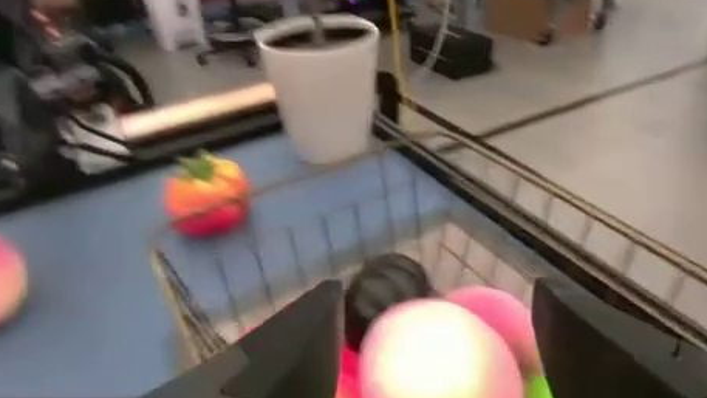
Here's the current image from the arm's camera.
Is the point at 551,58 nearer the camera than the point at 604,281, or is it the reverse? point at 604,281
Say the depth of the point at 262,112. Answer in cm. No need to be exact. 67
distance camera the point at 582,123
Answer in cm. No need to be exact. 227
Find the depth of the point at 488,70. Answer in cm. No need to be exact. 284
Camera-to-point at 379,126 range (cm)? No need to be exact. 60
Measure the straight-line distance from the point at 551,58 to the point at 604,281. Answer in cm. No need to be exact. 291
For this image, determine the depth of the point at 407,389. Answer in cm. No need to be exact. 20
